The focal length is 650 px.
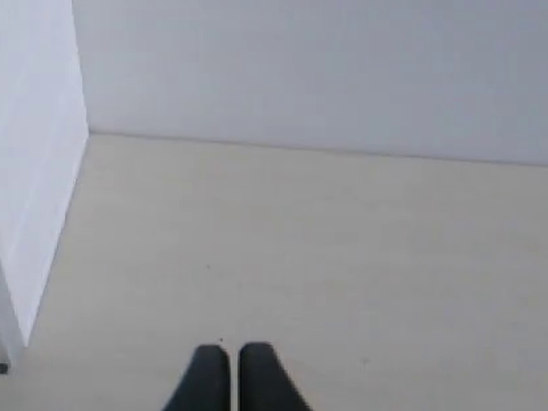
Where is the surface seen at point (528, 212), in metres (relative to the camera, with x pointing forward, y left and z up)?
(0.598, -0.226, -0.007)

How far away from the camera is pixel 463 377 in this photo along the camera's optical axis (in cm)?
47.0

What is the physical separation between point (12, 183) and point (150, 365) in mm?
157

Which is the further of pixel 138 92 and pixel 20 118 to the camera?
pixel 138 92

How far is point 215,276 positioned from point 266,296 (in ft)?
0.141

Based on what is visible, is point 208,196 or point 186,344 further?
point 208,196

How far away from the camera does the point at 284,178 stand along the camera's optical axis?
1.968 ft

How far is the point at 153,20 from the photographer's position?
0.519 m

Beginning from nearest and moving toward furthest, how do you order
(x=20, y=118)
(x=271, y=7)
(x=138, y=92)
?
(x=20, y=118) → (x=271, y=7) → (x=138, y=92)

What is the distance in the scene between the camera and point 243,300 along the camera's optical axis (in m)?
0.497

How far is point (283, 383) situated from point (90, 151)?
1.747ft

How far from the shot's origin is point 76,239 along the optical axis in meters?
0.522

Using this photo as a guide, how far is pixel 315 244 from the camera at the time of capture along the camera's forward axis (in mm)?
546

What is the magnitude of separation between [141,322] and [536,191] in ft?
1.251

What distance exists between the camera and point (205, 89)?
567 mm

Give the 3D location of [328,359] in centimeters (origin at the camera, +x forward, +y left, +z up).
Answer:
(46.8, -3.9, -11.0)

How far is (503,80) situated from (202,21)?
0.255 meters

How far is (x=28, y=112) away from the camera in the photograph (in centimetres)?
40.8

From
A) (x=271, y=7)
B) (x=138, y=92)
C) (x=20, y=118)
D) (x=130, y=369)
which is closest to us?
(x=20, y=118)

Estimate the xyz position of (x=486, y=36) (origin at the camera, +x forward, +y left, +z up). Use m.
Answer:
(0.532, -0.167, 0.134)

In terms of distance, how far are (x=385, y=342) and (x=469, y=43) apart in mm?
247

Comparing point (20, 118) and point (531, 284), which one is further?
point (531, 284)

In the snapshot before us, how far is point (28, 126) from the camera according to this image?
0.410 m
